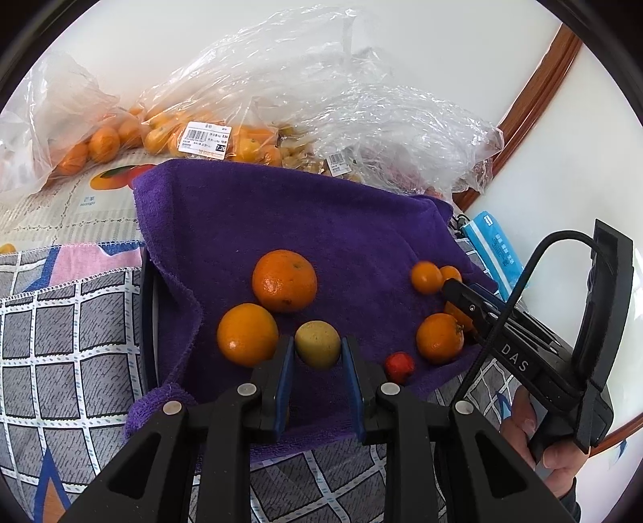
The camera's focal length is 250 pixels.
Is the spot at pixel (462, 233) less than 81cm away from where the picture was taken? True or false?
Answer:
True.
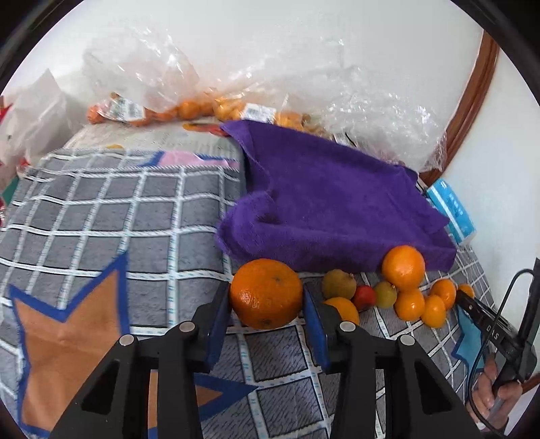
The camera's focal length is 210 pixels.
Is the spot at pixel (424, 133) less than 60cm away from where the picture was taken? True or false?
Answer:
True.
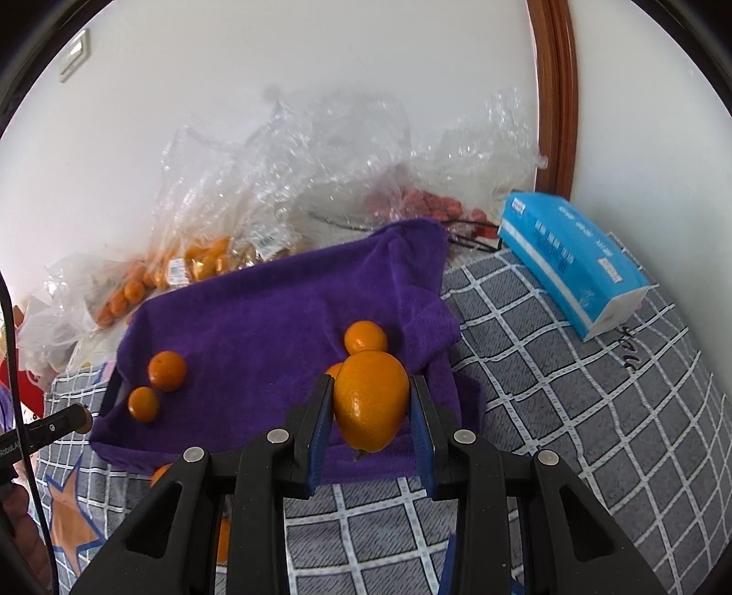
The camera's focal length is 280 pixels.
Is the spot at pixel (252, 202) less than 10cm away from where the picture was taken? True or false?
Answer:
False.
